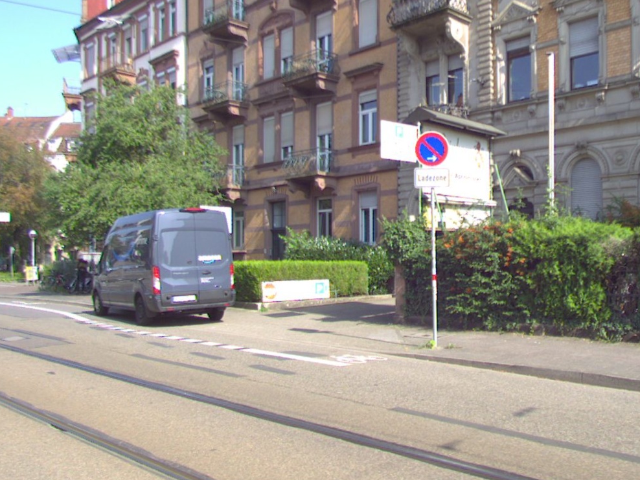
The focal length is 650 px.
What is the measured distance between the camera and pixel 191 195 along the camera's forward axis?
27471 millimetres

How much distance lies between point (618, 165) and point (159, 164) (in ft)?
66.2

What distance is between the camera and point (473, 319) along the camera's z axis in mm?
12494

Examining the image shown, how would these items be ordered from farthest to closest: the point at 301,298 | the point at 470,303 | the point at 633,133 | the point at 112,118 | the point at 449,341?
the point at 112,118, the point at 301,298, the point at 633,133, the point at 470,303, the point at 449,341

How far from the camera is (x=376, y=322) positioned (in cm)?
1512

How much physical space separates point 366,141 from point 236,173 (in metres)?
7.78

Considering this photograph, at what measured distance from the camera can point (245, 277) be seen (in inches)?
759

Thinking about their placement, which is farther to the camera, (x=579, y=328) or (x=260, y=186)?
(x=260, y=186)

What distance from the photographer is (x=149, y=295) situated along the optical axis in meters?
15.7

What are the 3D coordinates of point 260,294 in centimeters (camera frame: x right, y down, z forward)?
(-162, 152, 1896)

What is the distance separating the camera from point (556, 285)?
11047 millimetres

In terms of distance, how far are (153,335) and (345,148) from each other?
12.6 metres

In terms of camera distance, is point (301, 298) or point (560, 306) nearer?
point (560, 306)

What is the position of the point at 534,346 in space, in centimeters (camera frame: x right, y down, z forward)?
(357, 174, 1038)

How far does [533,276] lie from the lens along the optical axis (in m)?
11.4

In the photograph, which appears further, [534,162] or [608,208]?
[534,162]

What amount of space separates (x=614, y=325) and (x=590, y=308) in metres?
0.49

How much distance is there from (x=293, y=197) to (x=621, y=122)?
1444 centimetres

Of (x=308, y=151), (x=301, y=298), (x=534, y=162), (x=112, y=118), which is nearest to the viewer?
(x=534, y=162)

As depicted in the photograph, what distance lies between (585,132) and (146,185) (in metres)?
16.9

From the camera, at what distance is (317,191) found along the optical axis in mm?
24875

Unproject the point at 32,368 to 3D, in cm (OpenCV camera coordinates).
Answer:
(-406, 181, 1010)

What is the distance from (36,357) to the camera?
11.6 meters
